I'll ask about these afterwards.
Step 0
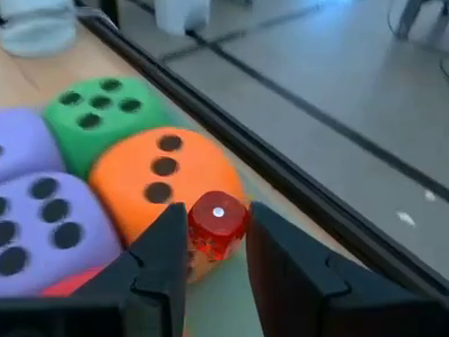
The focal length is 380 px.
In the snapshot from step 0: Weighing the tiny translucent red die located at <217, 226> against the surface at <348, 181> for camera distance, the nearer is the tiny translucent red die located at <217, 226>.
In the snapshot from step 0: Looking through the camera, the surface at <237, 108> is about 1.8 meters away.
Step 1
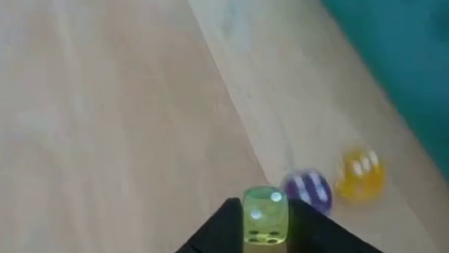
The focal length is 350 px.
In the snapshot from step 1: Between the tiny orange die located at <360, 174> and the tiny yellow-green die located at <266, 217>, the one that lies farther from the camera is the tiny orange die.
